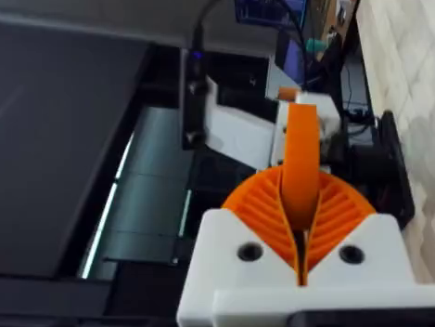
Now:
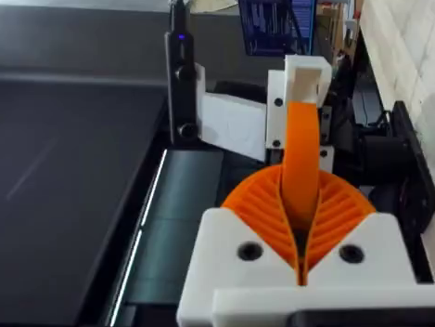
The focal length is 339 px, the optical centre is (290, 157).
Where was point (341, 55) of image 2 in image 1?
[332, 32]
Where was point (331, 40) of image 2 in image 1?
[323, 12]
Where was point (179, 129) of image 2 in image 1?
[188, 136]
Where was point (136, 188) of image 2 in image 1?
[112, 142]
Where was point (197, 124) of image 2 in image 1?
[204, 133]
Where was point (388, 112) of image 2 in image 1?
[376, 119]
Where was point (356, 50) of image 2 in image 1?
[348, 33]
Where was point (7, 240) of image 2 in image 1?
out of view
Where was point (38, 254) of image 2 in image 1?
[9, 203]
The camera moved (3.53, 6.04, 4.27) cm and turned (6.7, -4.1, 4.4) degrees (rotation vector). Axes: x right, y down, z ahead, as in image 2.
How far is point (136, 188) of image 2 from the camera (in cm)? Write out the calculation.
Same point in image 1: (112, 142)
Lens distortion: small
Without the rotation = (112, 142) rotated by (-6.7, 4.1, -4.4) degrees = (142, 194)
Parallax in x = 142 - 136 = 6 px, too small to triangulate
Depth ≈ 303.7 cm
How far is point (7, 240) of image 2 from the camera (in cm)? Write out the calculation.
Same point in image 1: out of view, so can't triangulate
Depth ≈ 246.8 cm
